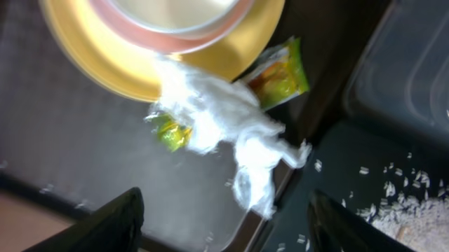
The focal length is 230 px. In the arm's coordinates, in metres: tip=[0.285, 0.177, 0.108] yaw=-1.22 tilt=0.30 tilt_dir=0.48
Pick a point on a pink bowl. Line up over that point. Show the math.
Pink bowl: at (153, 40)
Spot straight below the gripper: (227, 146)
Error right in the picture ≈ -0.047 m
Error up in the picture ≈ 0.081 m
Picture right, in the arm's axes = (cos(yaw), sin(yaw)) = (cos(-1.22), sin(-1.22)) = (0.344, -0.939)
Picture up, in the arm's axes = (-sin(yaw), cos(yaw)) = (0.939, 0.344)
Move = error right * picture right + error up * picture up = -0.047 * (0.344, -0.939) + 0.081 * (0.939, 0.344) = (0.060, 0.072) m
New position = tip + move = (0.285, 0.177) + (0.060, 0.072) = (0.345, 0.249) m
Distance to move = sqrt(0.060^2 + 0.072^2) = 0.094 m
Lined up already (within 0.02 m)? 0.094 >= 0.02, so no
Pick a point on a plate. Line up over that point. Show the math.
Plate: at (113, 60)
Spot straight below the gripper: (227, 146)
Error right in the picture ≈ -0.101 m
Error up in the picture ≈ 0.077 m
Picture right, in the arm's axes = (cos(yaw), sin(yaw)) = (cos(-1.22), sin(-1.22)) = (0.344, -0.939)
Picture up, in the arm's axes = (-sin(yaw), cos(yaw)) = (0.939, 0.344)
Move = error right * picture right + error up * picture up = -0.101 * (0.344, -0.939) + 0.077 * (0.939, 0.344) = (0.038, 0.121) m
New position = tip + move = (0.285, 0.177) + (0.038, 0.121) = (0.323, 0.298) m
Distance to move = sqrt(0.038^2 + 0.121^2) = 0.127 m
Lined up already (within 0.02 m)? 0.127 >= 0.02, so no
